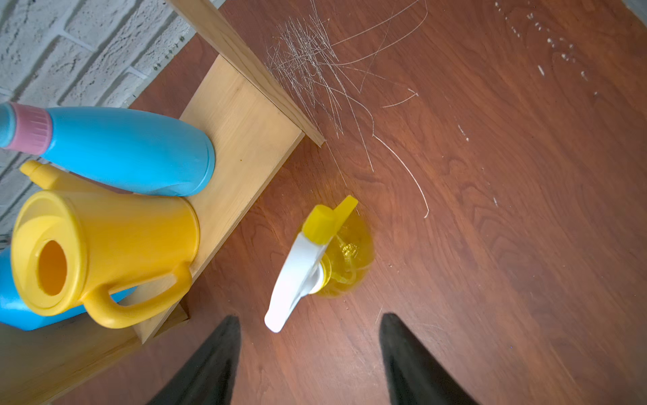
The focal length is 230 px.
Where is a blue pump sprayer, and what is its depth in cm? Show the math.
Position in the image: (142, 152)
Opposite edges: (98, 181), (112, 108)
Size in the image = √((112 − 98)² + (181 − 108)²) = 74 px
Physical size ≈ 6.0 cm
Distance from the camera = focal length × physical size ÷ size in the image = 230 × 6.0 ÷ 74 = 18.6 cm
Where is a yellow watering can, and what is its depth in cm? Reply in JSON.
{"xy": [97, 241], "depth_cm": 18.3}
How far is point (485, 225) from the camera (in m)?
0.26
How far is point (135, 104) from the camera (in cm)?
44.0
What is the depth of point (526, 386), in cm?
24.2
